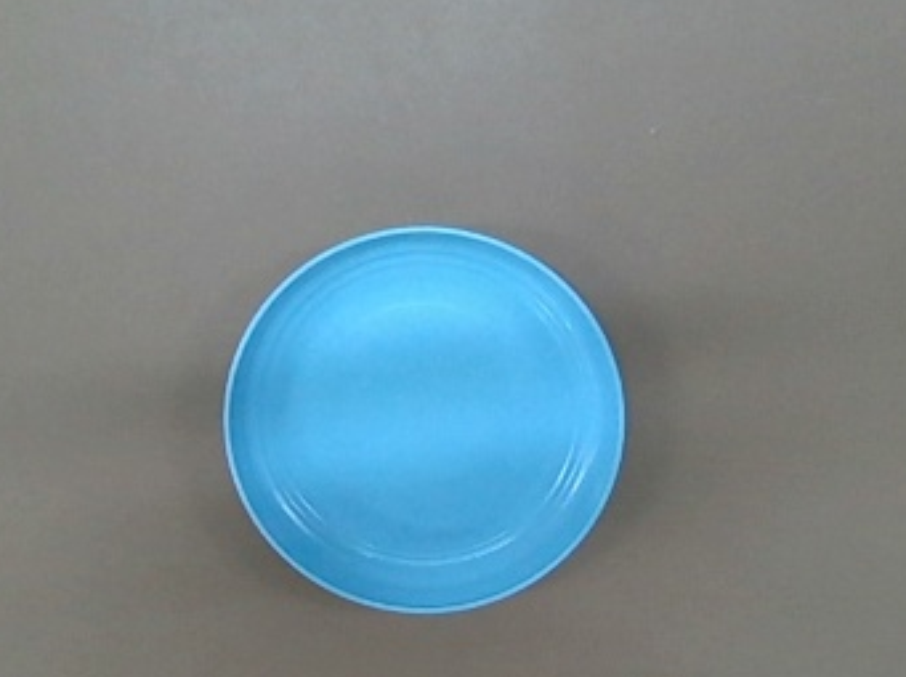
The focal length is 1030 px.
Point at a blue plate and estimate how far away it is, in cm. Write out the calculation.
Pixel: (426, 394)
Endpoints: (224, 420), (623, 420)
Size in pixels = 623 - 224 = 399 px
Real size ≈ 19.7 cm
Distance = focal length * real size / size in pixels = 1030 * 19.7 / 399 = 50.9 cm
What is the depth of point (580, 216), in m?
0.51
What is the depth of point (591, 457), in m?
0.52
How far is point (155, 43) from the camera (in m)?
0.50
